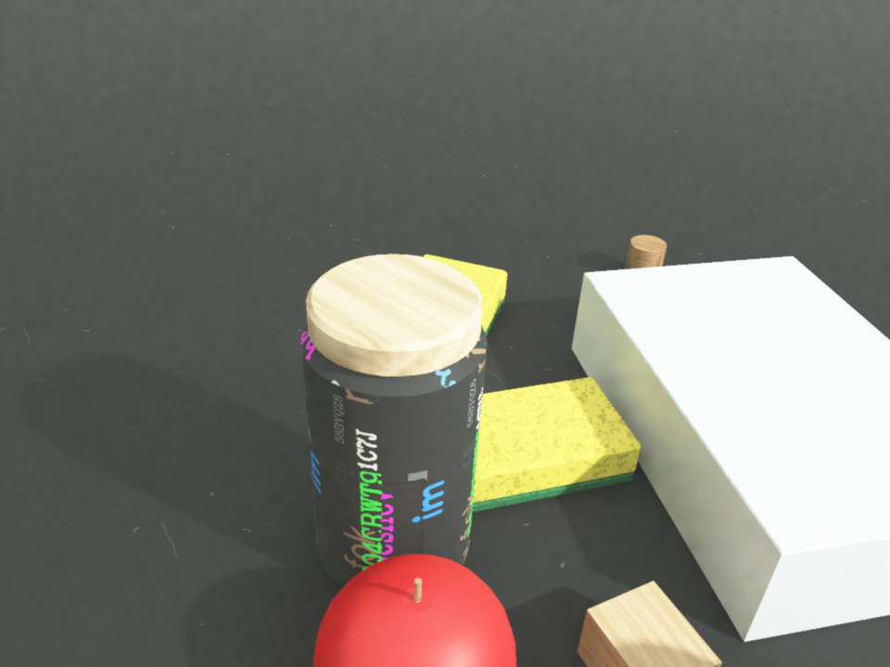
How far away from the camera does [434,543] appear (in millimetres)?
339

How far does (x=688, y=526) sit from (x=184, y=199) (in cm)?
50.2

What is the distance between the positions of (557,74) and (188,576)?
84.4 cm

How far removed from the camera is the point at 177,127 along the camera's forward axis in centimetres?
82.2

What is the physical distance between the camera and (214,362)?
1.636ft

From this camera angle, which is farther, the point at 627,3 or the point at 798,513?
the point at 627,3

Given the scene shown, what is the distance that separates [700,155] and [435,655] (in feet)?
2.238

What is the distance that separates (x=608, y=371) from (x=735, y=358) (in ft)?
0.245

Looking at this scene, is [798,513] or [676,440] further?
[676,440]

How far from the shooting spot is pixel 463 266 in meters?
0.557

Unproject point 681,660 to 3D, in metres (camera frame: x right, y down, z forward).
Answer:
(0.093, 0.128, 0.309)

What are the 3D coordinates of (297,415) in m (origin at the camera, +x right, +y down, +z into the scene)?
(-0.086, 0.048, 0.461)

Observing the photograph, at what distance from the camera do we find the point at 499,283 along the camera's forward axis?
541mm

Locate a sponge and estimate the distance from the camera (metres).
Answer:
(550, 444), 0.411 metres

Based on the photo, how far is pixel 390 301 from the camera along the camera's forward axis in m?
0.301

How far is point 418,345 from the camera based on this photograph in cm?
28.0

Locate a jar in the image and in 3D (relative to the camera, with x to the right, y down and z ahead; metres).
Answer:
(392, 409), at (-0.019, 0.028, 0.289)

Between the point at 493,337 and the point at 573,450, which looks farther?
the point at 493,337

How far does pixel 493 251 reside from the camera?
633 millimetres
